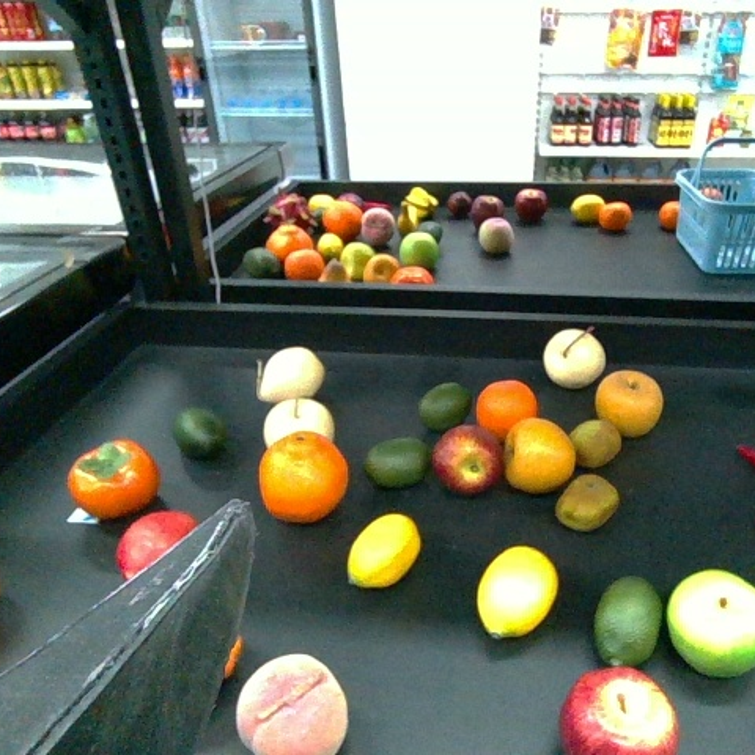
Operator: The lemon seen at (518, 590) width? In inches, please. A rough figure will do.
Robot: 3 inches
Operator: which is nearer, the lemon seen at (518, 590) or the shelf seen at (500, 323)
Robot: the lemon
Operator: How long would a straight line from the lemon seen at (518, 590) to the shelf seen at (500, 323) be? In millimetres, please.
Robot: 515 millimetres
